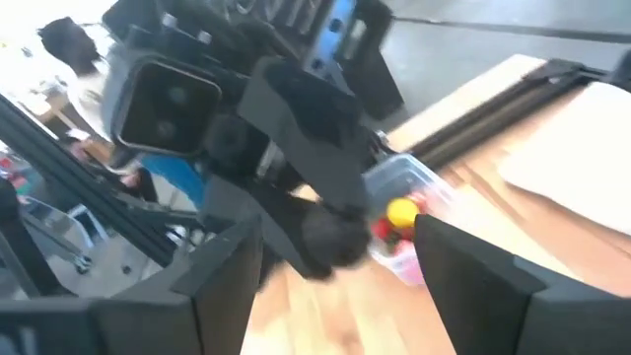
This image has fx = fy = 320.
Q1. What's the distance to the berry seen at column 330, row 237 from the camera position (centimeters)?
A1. 11.1

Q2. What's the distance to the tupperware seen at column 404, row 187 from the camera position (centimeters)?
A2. 52.1

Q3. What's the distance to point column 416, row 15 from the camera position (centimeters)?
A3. 393.2

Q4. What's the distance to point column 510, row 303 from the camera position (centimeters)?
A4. 6.2

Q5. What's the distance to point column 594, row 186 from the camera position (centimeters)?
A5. 33.5

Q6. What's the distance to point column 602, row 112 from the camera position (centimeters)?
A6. 38.4

